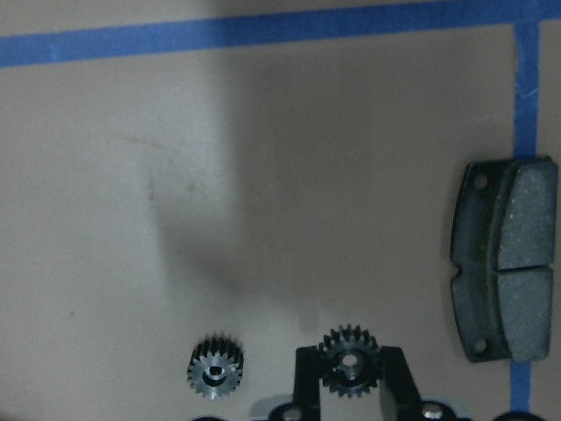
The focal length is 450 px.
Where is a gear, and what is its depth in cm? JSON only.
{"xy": [215, 368], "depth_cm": 18.2}
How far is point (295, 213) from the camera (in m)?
0.18
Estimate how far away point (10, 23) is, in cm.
15.0
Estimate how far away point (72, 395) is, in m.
0.18
